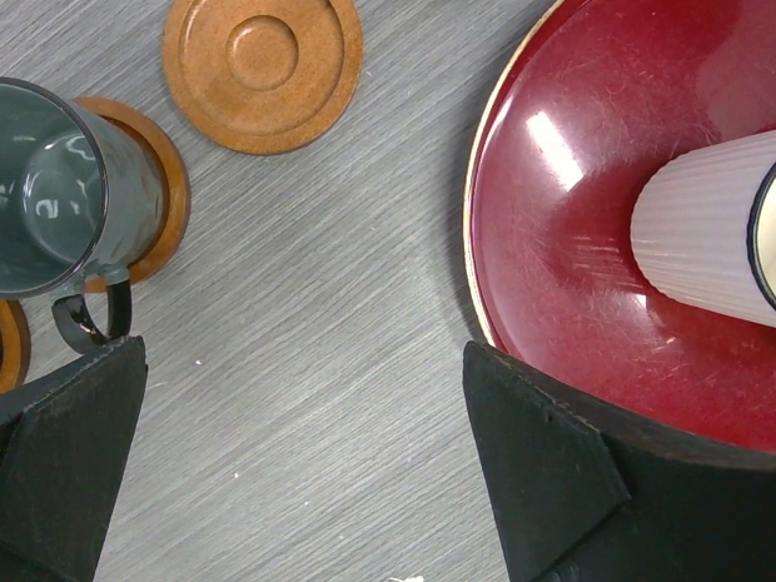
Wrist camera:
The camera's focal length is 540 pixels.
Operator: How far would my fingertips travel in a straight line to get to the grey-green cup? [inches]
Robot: About 8.7 inches
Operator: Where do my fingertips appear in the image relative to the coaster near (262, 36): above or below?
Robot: Below
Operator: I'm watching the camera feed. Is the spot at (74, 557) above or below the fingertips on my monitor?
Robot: Below
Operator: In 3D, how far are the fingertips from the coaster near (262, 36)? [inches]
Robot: About 8.4 inches
